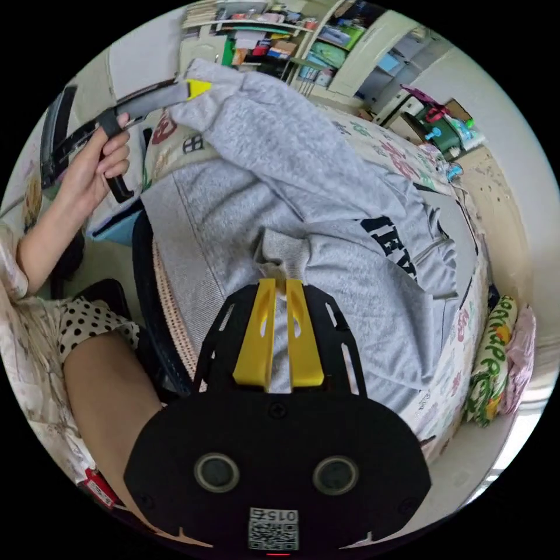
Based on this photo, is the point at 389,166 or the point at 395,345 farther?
the point at 389,166

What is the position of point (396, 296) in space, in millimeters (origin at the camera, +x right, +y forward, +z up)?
(336, 391, -25)

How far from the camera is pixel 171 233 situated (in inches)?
11.51

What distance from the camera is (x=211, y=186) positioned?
31.0 cm

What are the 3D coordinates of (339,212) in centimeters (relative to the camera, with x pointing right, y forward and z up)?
(16.1, 37.9, 19.1)

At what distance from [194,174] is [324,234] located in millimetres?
335

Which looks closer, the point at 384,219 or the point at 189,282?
the point at 189,282

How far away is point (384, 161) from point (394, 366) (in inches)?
32.48

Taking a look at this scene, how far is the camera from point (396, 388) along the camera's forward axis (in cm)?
37.1

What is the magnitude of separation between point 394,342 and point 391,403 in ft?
0.741

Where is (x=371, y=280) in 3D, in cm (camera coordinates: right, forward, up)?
(23.6, 37.3, 1.7)

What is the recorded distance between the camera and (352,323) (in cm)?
33.4

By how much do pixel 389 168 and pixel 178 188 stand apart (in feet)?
2.685

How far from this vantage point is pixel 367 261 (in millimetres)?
377

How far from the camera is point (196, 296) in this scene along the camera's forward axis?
0.290 m

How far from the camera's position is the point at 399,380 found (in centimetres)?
37.2

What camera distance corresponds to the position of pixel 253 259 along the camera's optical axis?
0.979 feet

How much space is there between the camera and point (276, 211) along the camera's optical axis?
33.7 centimetres

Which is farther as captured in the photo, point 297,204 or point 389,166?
point 389,166

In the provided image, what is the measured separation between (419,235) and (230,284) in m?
0.694

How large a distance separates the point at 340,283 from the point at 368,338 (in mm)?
158
